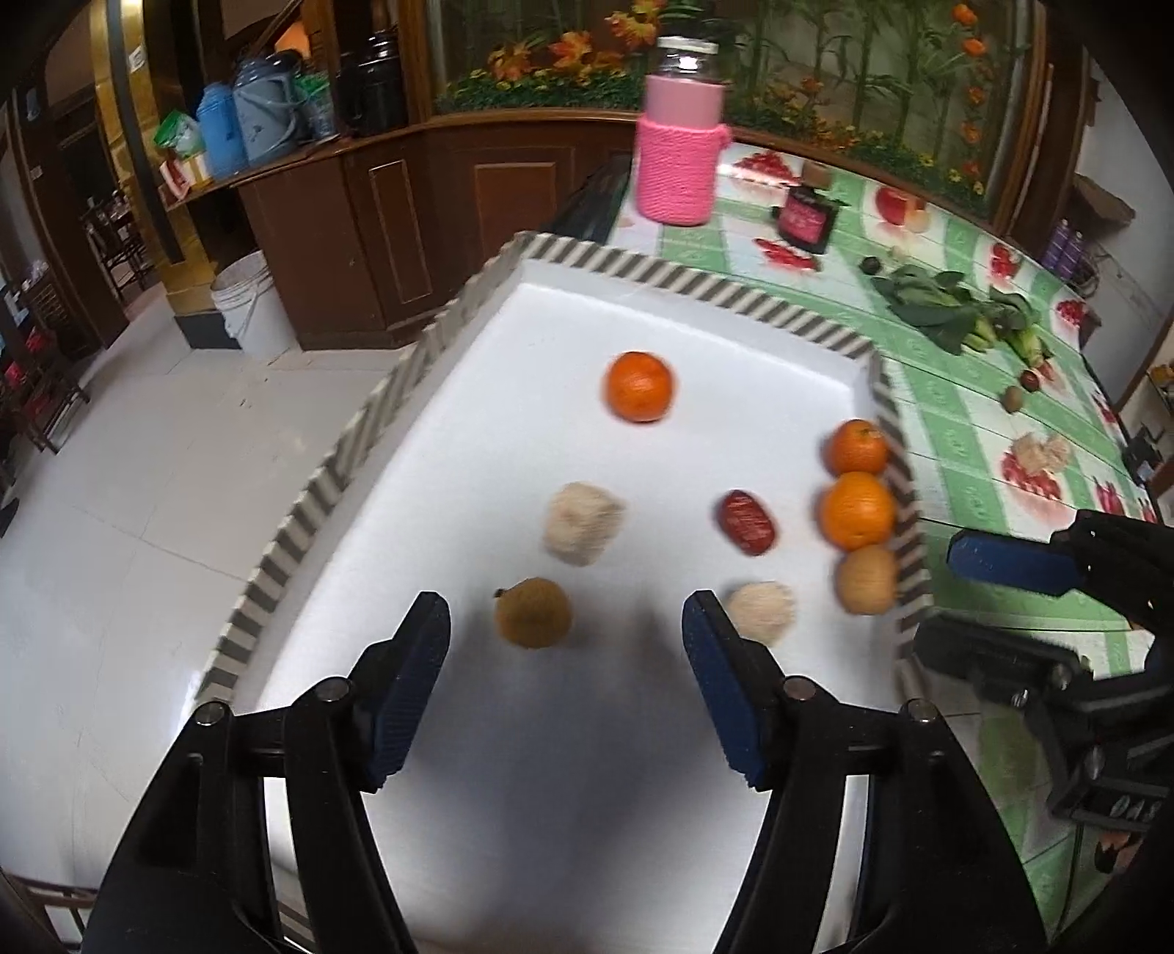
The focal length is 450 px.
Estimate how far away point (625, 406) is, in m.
0.19
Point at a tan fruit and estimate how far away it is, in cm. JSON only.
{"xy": [868, 578], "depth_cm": 14.4}
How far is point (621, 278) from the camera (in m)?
0.24
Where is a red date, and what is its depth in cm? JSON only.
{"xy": [747, 522], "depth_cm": 16.5}
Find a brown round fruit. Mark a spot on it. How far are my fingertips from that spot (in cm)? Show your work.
Where the fingertips would meet: at (565, 599), depth: about 13.1 cm
Brown round fruit: at (534, 611), depth: about 13.3 cm
Forward = object depth - fingertip depth = 13.3 - 13.1 = 0.2 cm
Right of the fingertips: about -0.9 cm
Down from the fingertips: about 0.4 cm
Straight-line distance = sqrt(forward^2 + right^2 + down^2) = sqrt(0.2^2 + (-0.9)^2 + 0.4^2) = 1.0 cm
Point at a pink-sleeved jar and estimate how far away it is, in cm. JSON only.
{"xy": [679, 140], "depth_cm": 29.1}
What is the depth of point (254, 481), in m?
1.12
